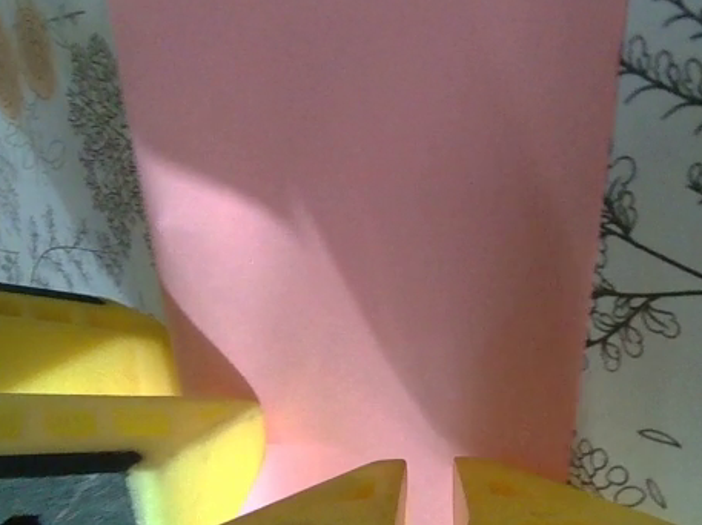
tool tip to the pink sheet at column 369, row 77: 2.5 inches
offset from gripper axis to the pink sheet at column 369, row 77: 0.4 inches left, 2.3 inches up
